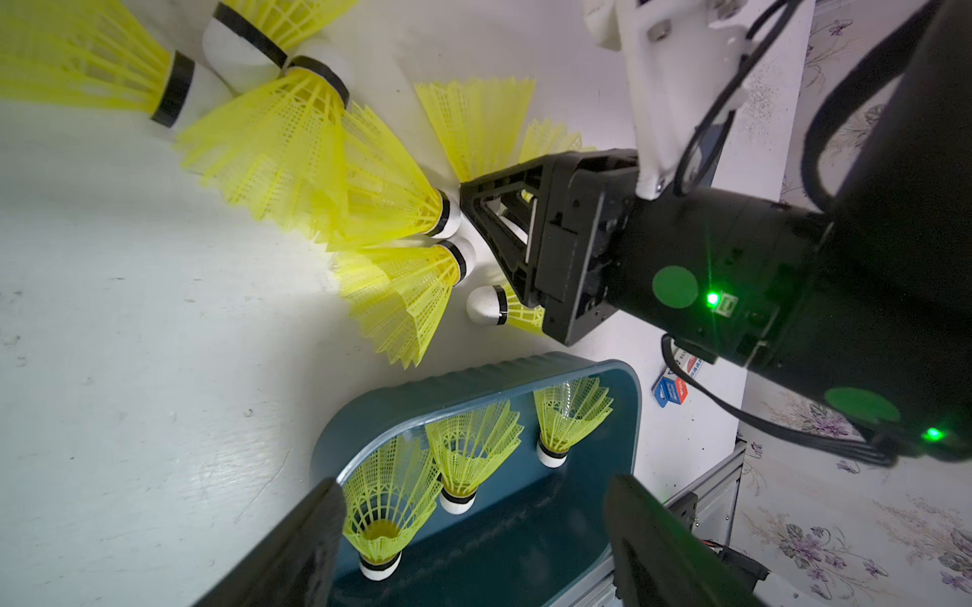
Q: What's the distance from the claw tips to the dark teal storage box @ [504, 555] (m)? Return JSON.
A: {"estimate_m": 0.220}
